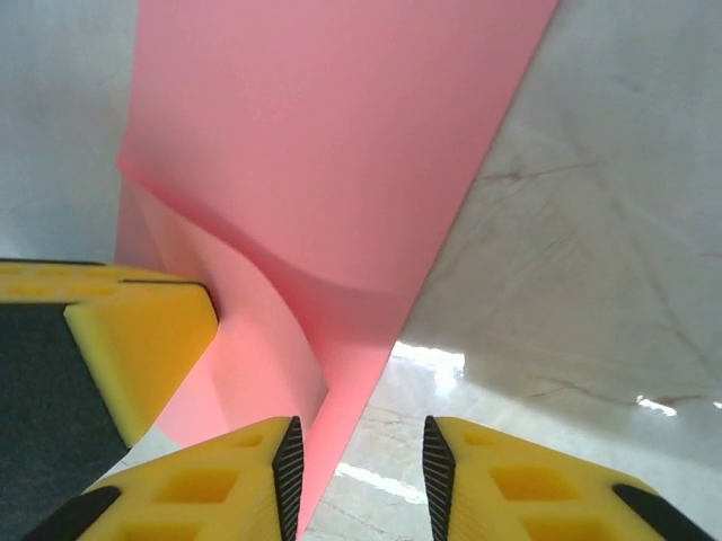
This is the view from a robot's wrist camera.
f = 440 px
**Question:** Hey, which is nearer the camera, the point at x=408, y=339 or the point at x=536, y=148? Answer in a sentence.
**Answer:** In the depth comparison of the point at x=408, y=339 and the point at x=536, y=148, the closer one is the point at x=536, y=148.

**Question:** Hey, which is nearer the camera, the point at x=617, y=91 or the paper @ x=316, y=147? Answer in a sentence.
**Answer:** In the depth comparison of the point at x=617, y=91 and the paper @ x=316, y=147, the closer one is the point at x=617, y=91.

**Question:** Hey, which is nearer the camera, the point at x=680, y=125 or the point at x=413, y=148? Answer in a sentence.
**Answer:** In the depth comparison of the point at x=680, y=125 and the point at x=413, y=148, the closer one is the point at x=680, y=125.

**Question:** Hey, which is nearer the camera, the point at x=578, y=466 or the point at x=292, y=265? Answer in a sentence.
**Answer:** In the depth comparison of the point at x=578, y=466 and the point at x=292, y=265, the closer one is the point at x=578, y=466.

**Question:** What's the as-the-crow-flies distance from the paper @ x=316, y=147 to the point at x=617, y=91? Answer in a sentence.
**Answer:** The direct distance between the paper @ x=316, y=147 and the point at x=617, y=91 works out to 6.1 cm.

